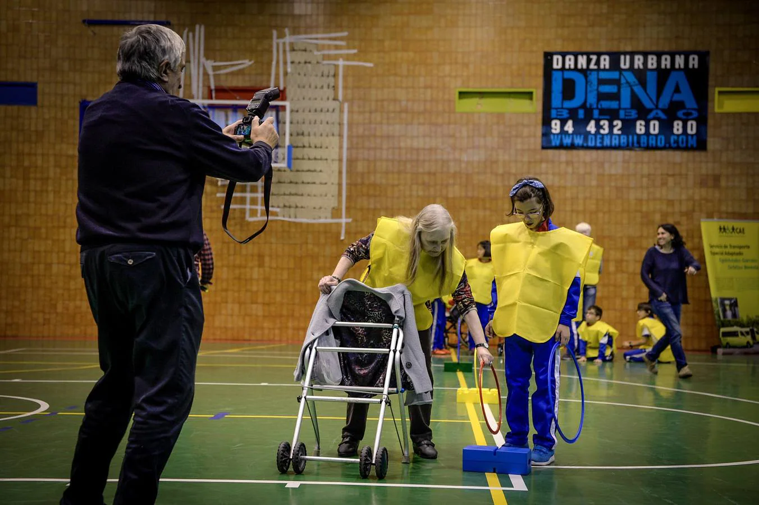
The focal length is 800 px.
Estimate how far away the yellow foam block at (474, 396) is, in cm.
749.6
